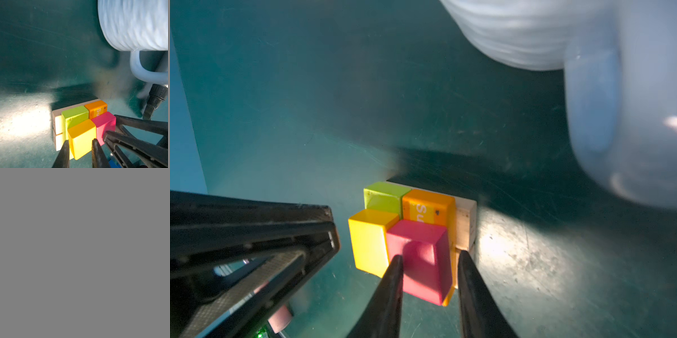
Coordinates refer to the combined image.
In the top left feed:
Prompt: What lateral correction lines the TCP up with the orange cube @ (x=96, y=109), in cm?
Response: Right: 2.2 cm

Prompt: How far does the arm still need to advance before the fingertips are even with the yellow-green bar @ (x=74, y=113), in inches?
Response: 1.3 in

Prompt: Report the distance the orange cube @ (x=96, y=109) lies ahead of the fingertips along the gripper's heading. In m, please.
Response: 0.044 m

